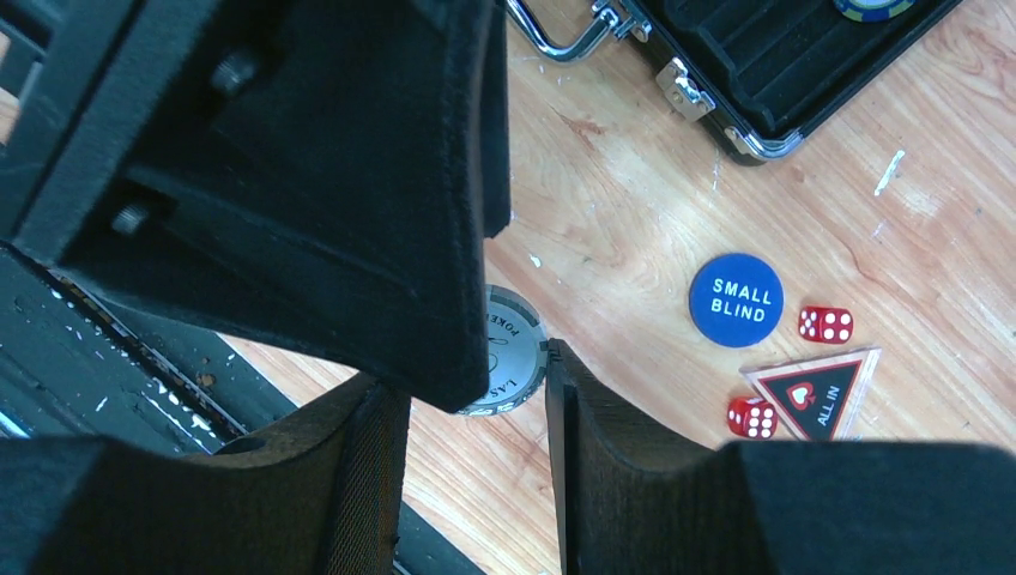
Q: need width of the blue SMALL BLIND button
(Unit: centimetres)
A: 4.9 cm
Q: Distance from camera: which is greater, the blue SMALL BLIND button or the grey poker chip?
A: The blue SMALL BLIND button
